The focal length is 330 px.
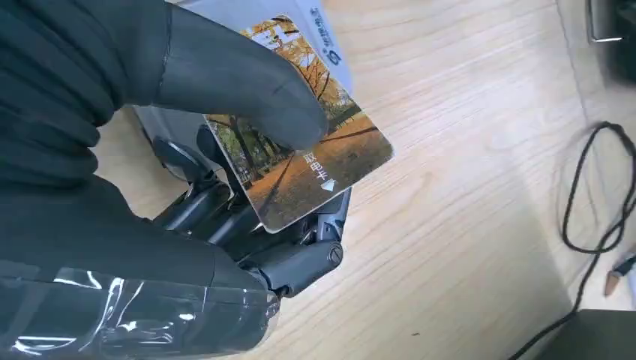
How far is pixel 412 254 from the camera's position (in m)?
0.267

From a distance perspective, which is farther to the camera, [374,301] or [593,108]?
[593,108]

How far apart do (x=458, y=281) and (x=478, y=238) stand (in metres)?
0.045

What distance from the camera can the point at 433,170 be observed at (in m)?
0.276

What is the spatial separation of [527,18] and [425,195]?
0.743ft

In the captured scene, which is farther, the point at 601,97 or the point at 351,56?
the point at 601,97

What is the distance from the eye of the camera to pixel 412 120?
26.4 centimetres

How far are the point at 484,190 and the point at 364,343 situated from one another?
17.9 cm

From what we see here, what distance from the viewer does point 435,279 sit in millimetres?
280

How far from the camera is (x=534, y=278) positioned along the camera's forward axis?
1.131ft

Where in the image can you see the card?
(331, 160)

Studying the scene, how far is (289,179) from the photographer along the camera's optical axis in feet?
0.404

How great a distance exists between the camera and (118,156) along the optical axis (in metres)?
0.173

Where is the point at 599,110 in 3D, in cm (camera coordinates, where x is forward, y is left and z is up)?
(39.6, -34.7, 8.8)

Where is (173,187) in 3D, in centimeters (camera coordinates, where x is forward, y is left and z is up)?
(18.5, 8.3, -0.3)

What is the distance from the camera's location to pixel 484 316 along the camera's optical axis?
0.310m

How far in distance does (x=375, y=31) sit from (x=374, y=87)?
0.043 m
